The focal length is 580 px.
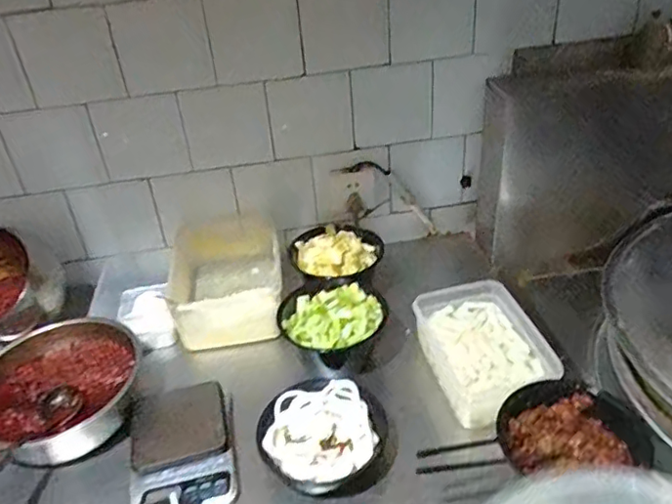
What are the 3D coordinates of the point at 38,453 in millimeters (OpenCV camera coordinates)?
(-397, 269, 779)

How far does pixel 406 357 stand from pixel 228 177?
1.565 feet

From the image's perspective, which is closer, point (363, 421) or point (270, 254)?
point (363, 421)

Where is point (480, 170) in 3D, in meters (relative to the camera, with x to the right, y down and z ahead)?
(0.292, -0.165, 1.182)

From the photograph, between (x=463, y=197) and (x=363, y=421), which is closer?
(x=363, y=421)

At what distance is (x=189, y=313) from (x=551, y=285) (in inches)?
28.22

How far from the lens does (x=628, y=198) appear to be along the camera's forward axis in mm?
1119

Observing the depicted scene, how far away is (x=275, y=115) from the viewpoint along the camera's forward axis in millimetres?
1051

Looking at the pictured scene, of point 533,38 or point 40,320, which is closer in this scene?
point 40,320

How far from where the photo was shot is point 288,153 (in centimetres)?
110.1

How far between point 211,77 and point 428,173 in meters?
0.47

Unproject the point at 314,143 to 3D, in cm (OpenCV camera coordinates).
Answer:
(-4.2, -20.6, 110.2)

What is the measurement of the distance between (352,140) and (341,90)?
0.329 ft

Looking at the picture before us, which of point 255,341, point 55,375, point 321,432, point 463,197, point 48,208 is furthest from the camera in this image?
point 463,197

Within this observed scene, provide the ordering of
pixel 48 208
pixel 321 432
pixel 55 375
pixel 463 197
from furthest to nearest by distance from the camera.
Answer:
pixel 463 197 → pixel 48 208 → pixel 55 375 → pixel 321 432

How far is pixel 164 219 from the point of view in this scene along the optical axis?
1145 millimetres

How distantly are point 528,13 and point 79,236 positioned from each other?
0.97 m

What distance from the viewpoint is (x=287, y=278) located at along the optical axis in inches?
41.49

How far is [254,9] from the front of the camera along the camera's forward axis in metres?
1.01

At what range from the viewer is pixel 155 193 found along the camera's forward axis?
1123 millimetres

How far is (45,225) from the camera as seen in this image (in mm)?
1142

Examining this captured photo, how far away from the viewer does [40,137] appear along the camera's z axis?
38.15 inches

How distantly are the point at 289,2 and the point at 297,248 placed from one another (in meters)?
0.41
